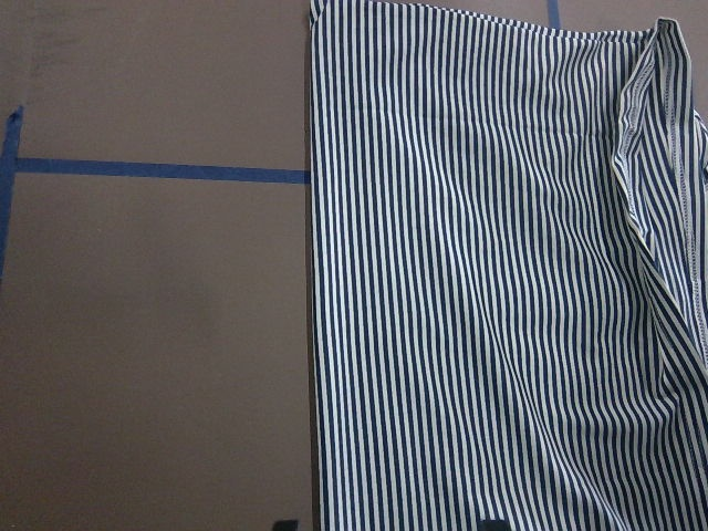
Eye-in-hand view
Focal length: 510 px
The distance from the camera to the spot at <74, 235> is 13.2 inches.
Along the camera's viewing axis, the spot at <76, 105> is 13.9 inches out.
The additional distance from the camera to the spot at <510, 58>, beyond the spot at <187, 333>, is 2.9 inches.
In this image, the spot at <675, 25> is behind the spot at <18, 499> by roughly 5.0 inches.
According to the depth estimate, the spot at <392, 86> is 15.3 inches from the camera.
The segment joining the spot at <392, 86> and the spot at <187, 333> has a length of 9.1 inches.
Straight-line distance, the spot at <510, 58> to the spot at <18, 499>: 17.9 inches.
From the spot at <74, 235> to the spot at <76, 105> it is 3.6 inches.
